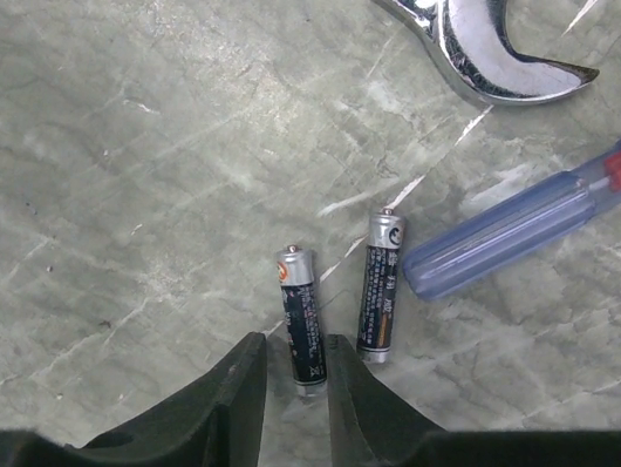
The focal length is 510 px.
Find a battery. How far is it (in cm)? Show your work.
Position in the image: (386, 222)
Edge pixels: (372, 361), (388, 208)
Size in the image = √((388 - 372)² + (361 - 208)²) = 154 px
Actual size ≈ 4.3 cm
Depth = focal length · actual size / size in the image = 510 · 4.3 / 154 = 14.2 cm
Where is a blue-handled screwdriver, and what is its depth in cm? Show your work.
Position in the image: (547, 210)
Edge pixels: (593, 160), (615, 204)
Size in the image = √((615 - 593)² + (204 - 160)²) = 49 px
Actual size ≈ 1.3 cm
Depth = focal length · actual size / size in the image = 510 · 1.3 / 49 = 13.5 cm
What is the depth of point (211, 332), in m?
0.153
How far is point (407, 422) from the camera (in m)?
0.082
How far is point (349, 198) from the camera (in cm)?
14.4
